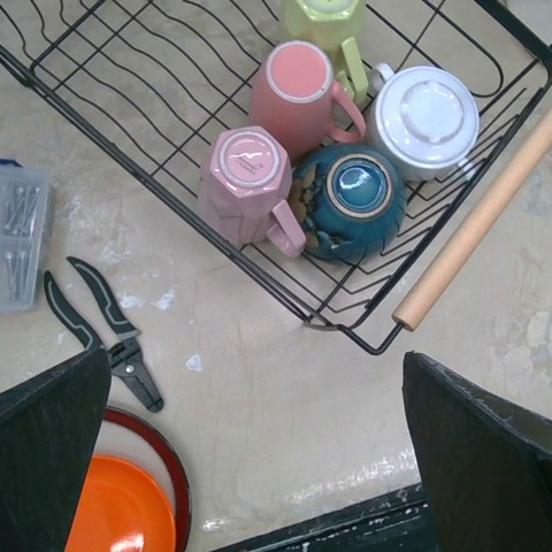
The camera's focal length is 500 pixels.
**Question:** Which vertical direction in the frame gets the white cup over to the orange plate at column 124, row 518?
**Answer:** down

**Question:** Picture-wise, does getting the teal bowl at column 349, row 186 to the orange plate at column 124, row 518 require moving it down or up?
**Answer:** down

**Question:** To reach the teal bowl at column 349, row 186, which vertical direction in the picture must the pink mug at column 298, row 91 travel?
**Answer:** down

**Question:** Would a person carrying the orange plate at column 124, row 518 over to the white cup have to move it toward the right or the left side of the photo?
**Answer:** right

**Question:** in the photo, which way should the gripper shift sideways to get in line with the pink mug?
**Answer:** right

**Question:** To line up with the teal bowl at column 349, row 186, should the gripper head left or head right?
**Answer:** right

